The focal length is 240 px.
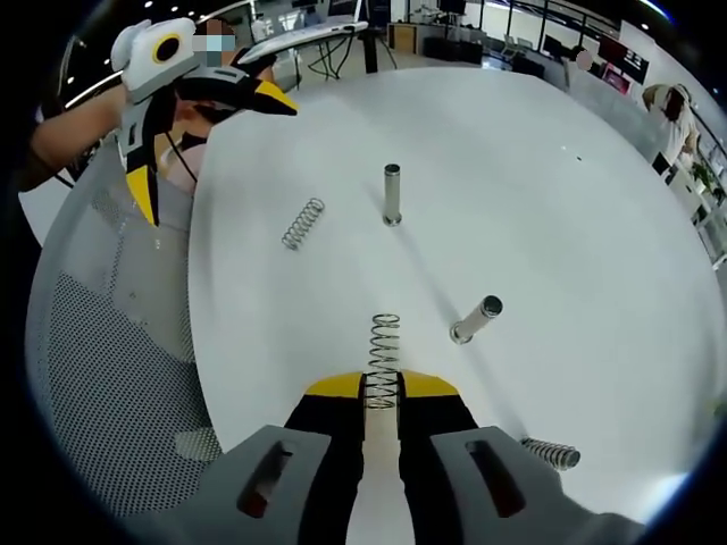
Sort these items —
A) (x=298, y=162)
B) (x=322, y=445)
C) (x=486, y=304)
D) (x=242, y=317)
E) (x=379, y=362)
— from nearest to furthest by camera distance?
(x=322, y=445) < (x=486, y=304) < (x=379, y=362) < (x=242, y=317) < (x=298, y=162)

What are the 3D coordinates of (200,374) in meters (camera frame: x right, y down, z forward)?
(-0.143, 0.087, 0.148)

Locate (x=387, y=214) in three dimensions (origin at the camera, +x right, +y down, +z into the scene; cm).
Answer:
(1.2, -4.7, 20.2)

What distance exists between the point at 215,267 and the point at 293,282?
0.301ft

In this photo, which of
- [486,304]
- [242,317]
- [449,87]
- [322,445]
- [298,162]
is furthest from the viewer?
[449,87]

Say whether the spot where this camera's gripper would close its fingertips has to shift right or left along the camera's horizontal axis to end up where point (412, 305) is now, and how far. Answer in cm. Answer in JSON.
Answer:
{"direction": "right", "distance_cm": 2.4}

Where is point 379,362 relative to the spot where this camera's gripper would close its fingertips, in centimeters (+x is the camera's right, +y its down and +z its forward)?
(0.0, 0.0, 2.5)

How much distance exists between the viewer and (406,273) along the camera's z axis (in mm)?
184

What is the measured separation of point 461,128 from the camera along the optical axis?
29.6cm

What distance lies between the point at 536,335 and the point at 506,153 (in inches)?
9.58

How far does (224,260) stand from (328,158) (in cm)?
16.9

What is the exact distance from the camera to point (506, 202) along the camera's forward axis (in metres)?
0.217

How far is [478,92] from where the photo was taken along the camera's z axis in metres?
0.398

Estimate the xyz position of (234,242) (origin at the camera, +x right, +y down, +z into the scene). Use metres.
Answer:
(-0.139, -0.027, 0.212)

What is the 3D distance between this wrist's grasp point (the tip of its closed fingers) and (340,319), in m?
0.057

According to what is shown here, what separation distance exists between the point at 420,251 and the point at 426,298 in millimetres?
41

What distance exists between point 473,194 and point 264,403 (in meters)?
0.262

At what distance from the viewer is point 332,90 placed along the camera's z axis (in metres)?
0.415

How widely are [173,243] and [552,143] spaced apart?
59.5 centimetres

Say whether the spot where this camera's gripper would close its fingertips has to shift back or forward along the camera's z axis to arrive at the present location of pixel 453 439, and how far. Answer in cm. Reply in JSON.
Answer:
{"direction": "back", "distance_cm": 7.3}

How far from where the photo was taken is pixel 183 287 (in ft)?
0.683

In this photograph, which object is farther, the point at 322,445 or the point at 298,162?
the point at 298,162

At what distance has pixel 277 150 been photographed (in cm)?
29.1

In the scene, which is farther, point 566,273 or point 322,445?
point 566,273

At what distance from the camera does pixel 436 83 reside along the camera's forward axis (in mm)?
419

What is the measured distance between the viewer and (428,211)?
21.4 centimetres
